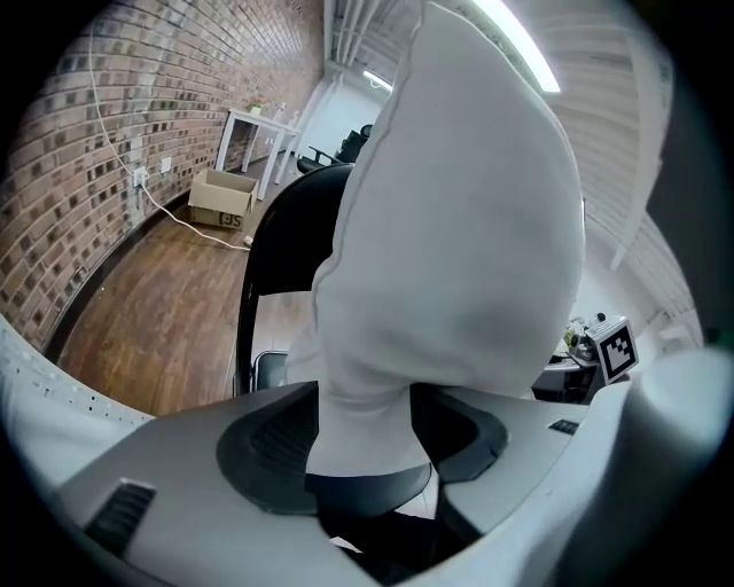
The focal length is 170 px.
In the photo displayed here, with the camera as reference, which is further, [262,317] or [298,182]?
[262,317]

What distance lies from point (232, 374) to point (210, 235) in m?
0.937

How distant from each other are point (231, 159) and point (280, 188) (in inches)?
27.79

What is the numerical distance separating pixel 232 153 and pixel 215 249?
1462 millimetres

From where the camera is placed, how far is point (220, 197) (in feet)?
2.790

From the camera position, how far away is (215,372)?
1.790 feet

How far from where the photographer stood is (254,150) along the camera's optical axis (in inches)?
72.34

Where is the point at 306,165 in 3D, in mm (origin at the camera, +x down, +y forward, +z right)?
(-1326, 1534, -629)

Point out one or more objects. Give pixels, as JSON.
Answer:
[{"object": "backrest", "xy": [282, 229]}]

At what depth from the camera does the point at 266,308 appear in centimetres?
87.1

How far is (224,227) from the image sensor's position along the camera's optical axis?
1.014 m

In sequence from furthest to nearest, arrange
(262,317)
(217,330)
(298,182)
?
(262,317) → (217,330) → (298,182)

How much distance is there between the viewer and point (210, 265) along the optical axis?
807 millimetres

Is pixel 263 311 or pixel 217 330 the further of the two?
pixel 263 311

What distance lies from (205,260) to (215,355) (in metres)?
0.592

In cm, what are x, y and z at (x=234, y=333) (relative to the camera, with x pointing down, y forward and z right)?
(19.7, 69.6, -62.7)

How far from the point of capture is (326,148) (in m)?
3.560

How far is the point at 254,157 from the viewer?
1.960 metres
